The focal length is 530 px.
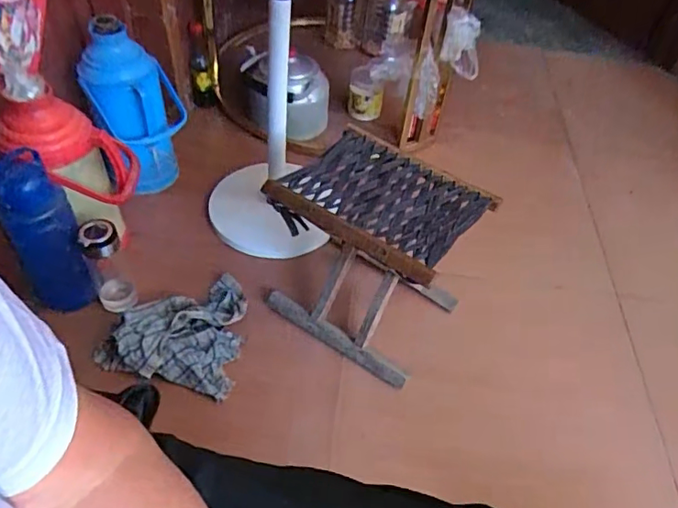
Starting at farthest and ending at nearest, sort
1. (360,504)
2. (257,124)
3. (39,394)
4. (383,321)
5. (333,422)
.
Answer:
(257,124), (383,321), (333,422), (360,504), (39,394)

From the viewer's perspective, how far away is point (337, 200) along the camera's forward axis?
850mm

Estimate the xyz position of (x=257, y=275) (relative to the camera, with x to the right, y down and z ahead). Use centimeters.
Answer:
(-17.2, 4.6, 114.1)

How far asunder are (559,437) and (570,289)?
35.0cm

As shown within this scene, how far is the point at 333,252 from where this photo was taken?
3.793 feet

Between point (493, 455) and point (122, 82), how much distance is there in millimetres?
962

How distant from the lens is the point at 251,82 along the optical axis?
130.8 centimetres

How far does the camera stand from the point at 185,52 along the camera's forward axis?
1279mm

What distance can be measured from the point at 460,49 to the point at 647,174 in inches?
30.55

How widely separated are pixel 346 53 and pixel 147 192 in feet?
2.590

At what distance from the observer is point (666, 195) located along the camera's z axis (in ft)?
5.003

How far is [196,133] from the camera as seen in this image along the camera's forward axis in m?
1.315

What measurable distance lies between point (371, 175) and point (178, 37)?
2.011 ft

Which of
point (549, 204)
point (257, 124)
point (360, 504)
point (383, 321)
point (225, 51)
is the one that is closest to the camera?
point (360, 504)

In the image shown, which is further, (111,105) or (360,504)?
(111,105)

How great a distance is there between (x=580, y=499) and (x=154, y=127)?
1053 mm

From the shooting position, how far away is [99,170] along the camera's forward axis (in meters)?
0.985

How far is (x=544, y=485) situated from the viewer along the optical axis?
882 mm

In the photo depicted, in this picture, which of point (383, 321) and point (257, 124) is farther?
point (257, 124)

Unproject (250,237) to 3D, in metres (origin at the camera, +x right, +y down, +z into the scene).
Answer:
(-0.191, -0.037, 1.163)

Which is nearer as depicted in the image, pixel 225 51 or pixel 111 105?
pixel 111 105

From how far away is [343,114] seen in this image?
5.019 feet

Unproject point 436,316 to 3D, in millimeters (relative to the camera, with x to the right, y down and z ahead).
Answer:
(201, 130, 1087)
